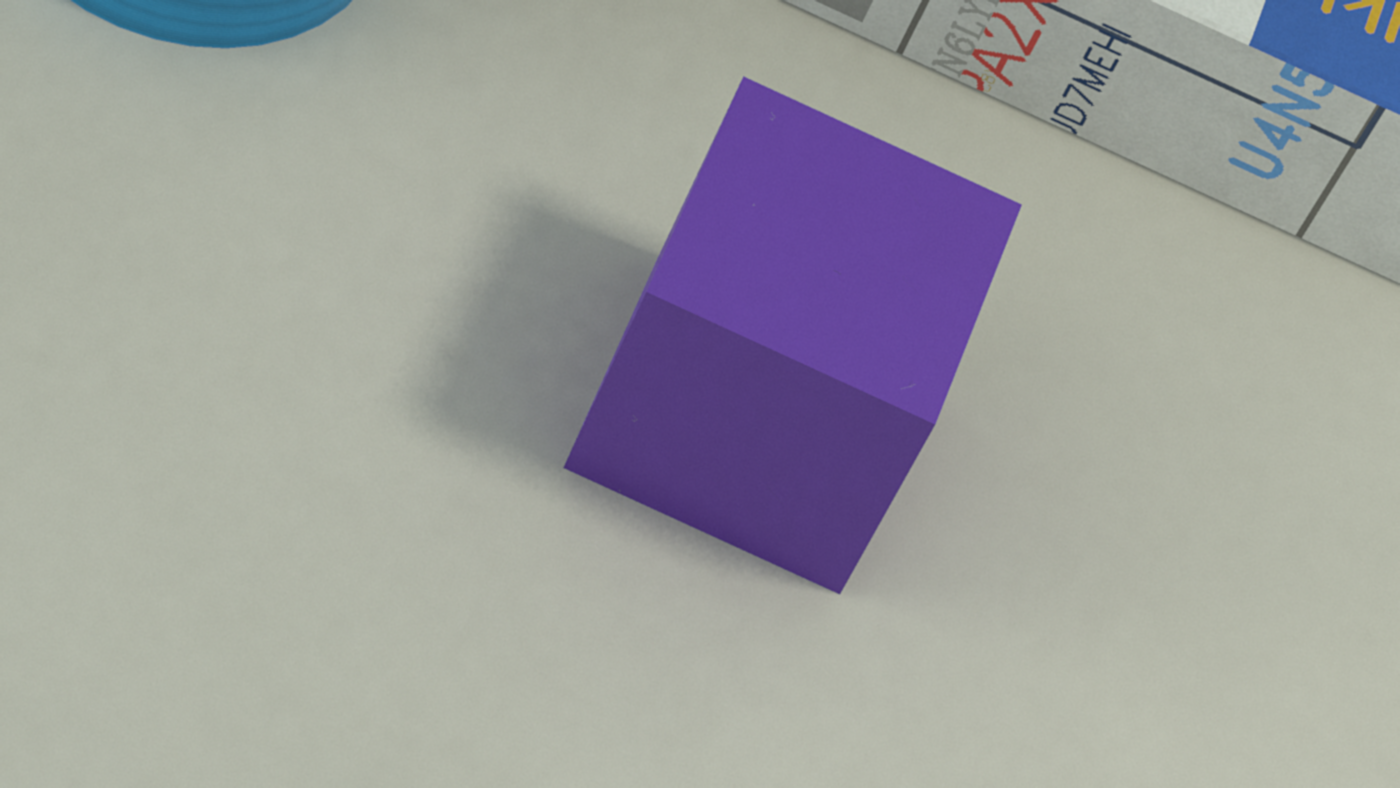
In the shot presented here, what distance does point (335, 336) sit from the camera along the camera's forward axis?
2.868 ft

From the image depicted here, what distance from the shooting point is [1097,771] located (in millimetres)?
868

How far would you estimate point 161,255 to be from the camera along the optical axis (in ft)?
2.866

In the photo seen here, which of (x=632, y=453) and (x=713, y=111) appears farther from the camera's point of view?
(x=713, y=111)

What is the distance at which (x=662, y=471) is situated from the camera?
2.838 feet

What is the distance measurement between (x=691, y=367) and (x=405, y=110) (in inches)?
3.44

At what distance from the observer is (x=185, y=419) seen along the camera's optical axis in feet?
2.811

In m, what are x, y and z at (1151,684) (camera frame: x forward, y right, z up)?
(0.881, 0.072, -0.046)

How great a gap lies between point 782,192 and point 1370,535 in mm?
126

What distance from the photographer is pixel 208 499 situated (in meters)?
0.849

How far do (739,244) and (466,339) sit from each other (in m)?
0.058

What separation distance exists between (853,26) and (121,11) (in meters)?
0.128

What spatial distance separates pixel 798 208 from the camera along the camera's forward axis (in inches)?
33.57

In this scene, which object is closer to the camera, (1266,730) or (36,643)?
(36,643)

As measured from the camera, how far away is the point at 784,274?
0.844 m

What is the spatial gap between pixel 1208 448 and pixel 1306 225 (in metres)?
0.051

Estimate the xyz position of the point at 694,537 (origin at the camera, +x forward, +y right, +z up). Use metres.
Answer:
(0.872, -0.001, -0.023)

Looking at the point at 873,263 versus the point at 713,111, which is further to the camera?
the point at 713,111

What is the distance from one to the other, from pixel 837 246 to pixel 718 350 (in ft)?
0.088

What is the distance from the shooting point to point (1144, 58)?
924 mm

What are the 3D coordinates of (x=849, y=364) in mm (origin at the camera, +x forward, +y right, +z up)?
(838, 23, 4)
